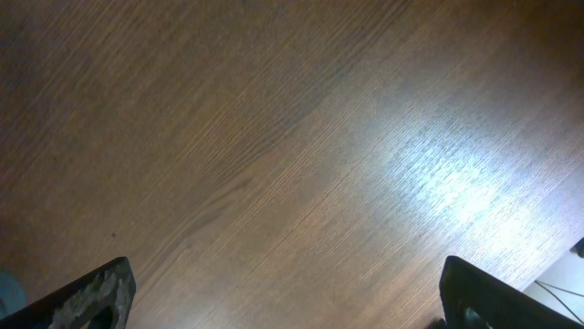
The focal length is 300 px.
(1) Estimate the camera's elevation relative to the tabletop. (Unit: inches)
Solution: about 12.0 inches
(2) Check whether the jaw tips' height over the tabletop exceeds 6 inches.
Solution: yes
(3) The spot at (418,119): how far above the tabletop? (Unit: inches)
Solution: about 0.0 inches
